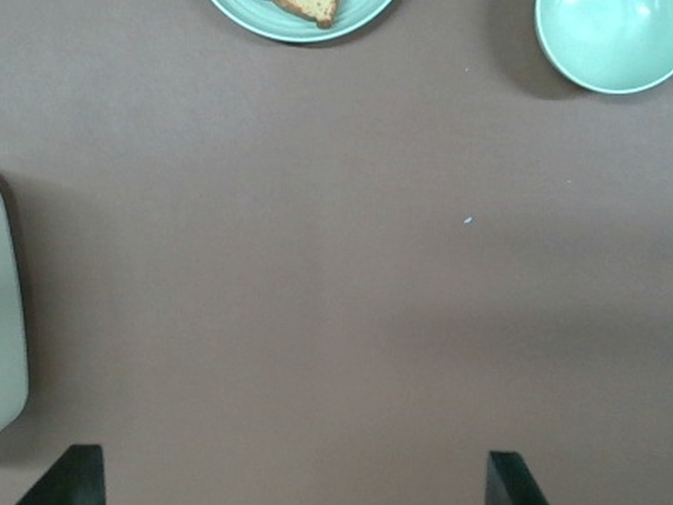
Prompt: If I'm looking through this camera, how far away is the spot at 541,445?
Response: ~60.9 cm

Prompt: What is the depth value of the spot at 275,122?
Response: ~56.8 cm

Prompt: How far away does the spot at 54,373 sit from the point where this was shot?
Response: ~60.6 cm

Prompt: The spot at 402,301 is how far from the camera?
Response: ~59.0 cm

